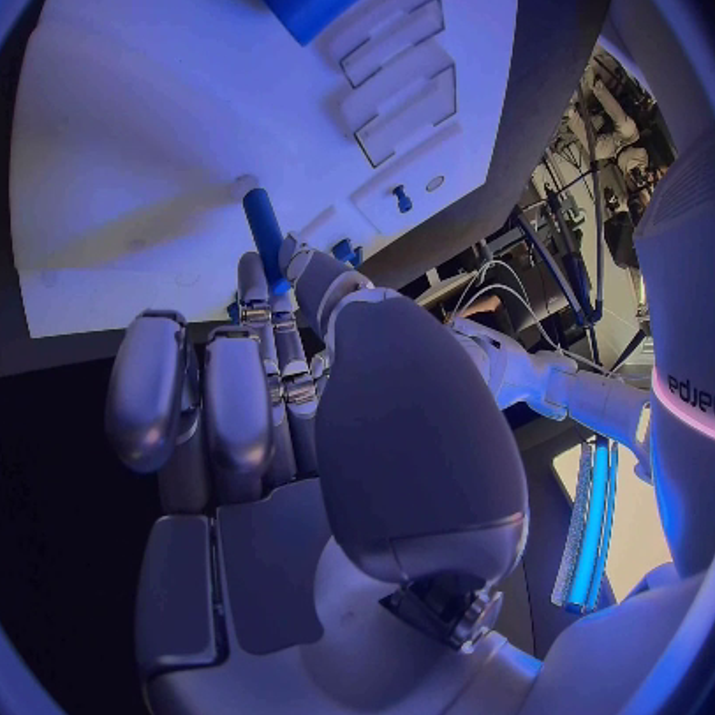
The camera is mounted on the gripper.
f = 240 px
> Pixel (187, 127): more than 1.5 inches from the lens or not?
yes
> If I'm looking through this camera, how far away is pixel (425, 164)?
~7.1 inches
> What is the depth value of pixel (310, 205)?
~7.0 inches
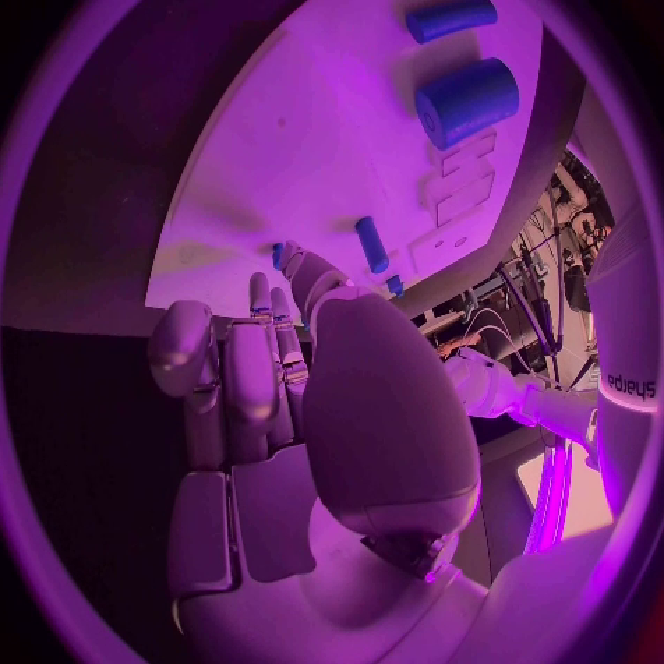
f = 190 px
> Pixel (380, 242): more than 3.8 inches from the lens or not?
yes
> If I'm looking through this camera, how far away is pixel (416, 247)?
~8.8 inches
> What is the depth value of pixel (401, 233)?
~7.7 inches
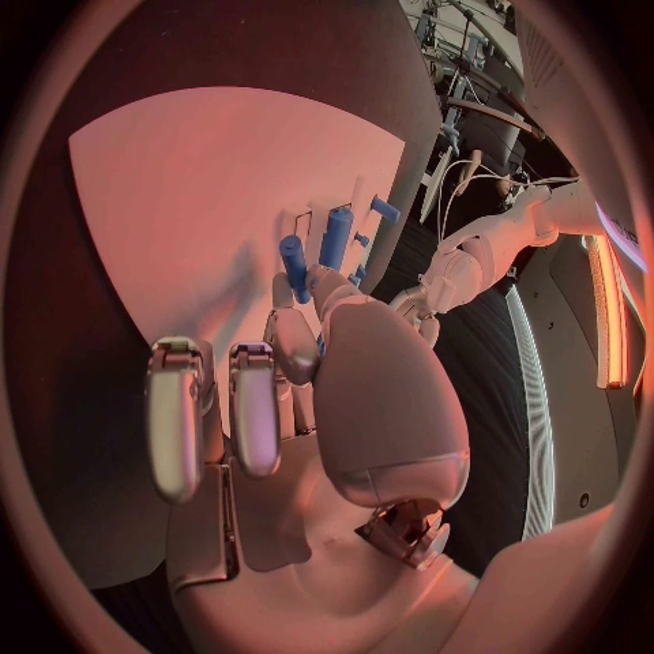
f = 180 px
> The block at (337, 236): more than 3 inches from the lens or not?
yes
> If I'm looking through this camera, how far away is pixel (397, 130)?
~7.8 inches
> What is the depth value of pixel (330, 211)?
~5.5 inches
